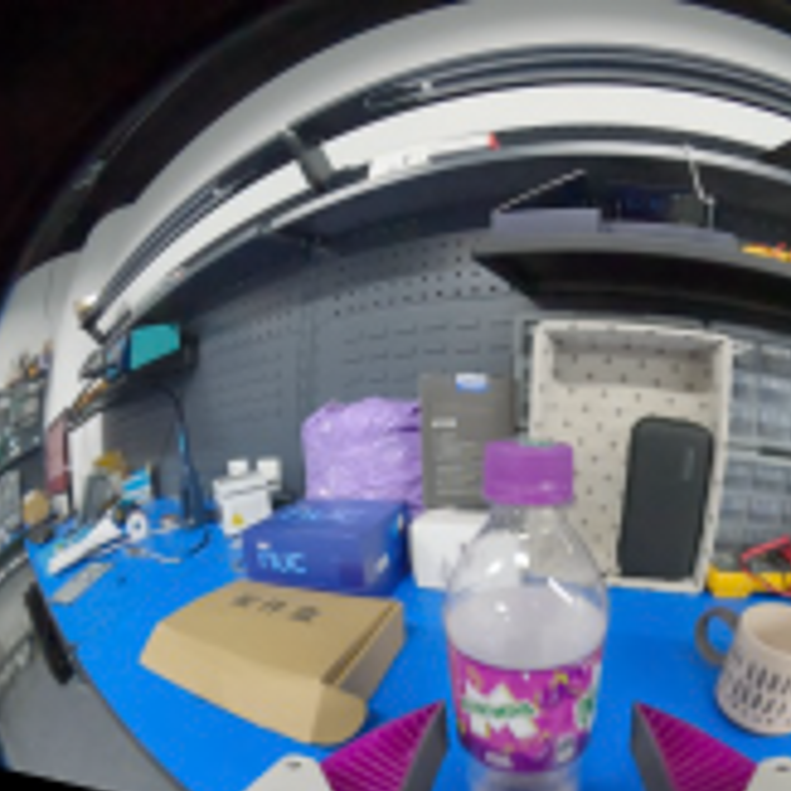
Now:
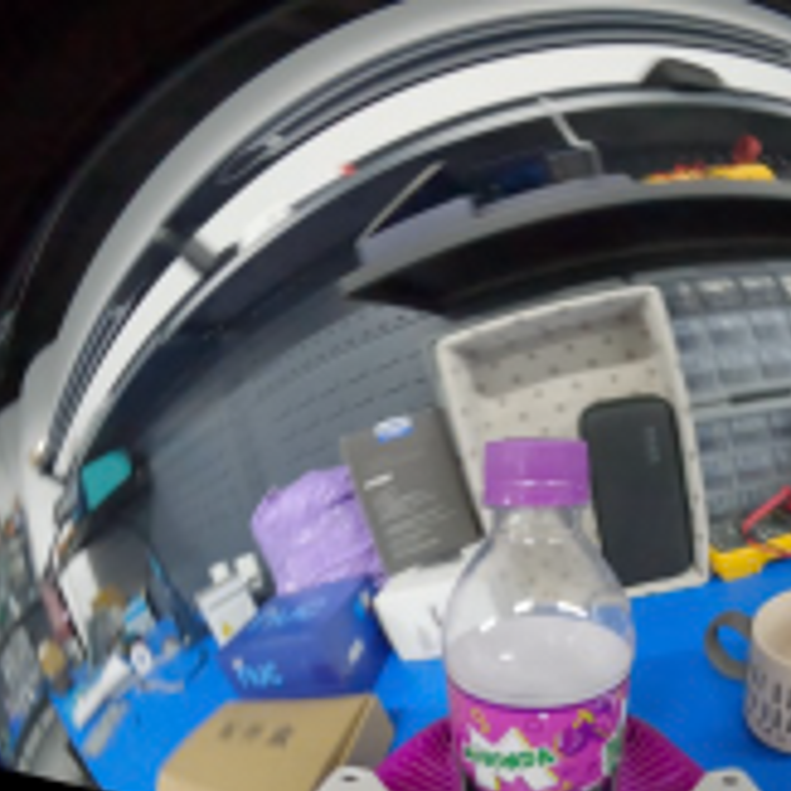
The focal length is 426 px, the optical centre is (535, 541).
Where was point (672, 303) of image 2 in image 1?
[737, 355]
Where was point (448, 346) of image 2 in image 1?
[546, 330]
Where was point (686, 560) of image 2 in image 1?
[686, 569]
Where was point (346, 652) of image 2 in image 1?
[375, 562]
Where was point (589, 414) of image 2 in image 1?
[642, 424]
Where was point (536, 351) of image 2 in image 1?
[613, 358]
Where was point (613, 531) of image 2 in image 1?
[634, 526]
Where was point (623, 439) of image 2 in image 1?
[667, 452]
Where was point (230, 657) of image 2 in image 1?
[254, 538]
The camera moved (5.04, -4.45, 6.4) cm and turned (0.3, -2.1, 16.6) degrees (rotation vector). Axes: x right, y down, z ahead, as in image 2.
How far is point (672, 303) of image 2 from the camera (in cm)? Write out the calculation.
Same point in image 1: (737, 355)
Lens distortion: too large to triangulate
Depth by eye ≈ 44.8 cm
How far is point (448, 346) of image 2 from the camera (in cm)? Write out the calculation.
Same point in image 1: (546, 330)
Lens distortion: too large to triangulate
Depth by eye ≈ 42.4 cm
